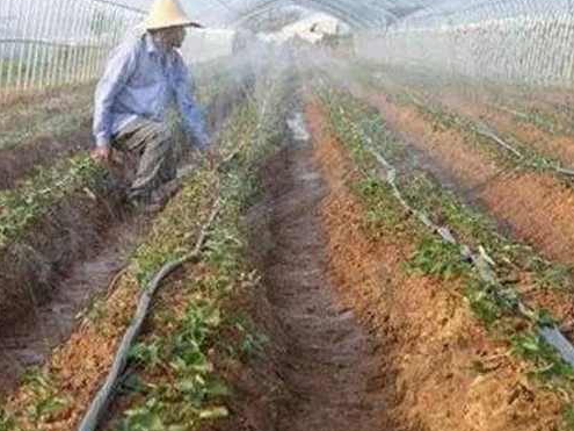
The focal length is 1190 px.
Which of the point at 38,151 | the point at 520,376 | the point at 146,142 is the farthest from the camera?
the point at 38,151

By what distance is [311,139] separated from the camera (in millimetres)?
18772

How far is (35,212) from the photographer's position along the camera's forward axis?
9098 millimetres

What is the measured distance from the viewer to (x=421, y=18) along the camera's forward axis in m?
45.2

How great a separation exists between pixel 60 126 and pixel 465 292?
10.2 m

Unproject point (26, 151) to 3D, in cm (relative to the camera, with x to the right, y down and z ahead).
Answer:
(-290, -71, 1315)

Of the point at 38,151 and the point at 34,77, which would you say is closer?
the point at 38,151

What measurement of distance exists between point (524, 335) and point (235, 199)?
4536mm

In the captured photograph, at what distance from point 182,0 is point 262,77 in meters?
6.31

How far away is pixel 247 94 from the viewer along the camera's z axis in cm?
2921

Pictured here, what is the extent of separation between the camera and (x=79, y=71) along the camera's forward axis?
87.1ft

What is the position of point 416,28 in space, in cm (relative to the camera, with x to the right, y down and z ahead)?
(507, -729, 4639)

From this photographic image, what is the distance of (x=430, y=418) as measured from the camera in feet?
17.7

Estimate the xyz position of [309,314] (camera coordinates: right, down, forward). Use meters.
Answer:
(0.15, 0.66, 7.97)

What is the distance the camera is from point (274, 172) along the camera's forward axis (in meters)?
13.7

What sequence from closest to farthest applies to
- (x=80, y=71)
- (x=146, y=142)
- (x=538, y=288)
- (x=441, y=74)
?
1. (x=538, y=288)
2. (x=146, y=142)
3. (x=80, y=71)
4. (x=441, y=74)

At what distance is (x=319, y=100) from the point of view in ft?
84.4

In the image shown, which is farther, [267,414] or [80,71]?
[80,71]

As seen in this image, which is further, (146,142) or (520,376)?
(146,142)

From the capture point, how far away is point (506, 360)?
5.33 metres

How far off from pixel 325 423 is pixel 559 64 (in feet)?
71.5

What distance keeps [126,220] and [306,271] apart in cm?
254

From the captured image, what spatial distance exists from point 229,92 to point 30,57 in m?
7.43
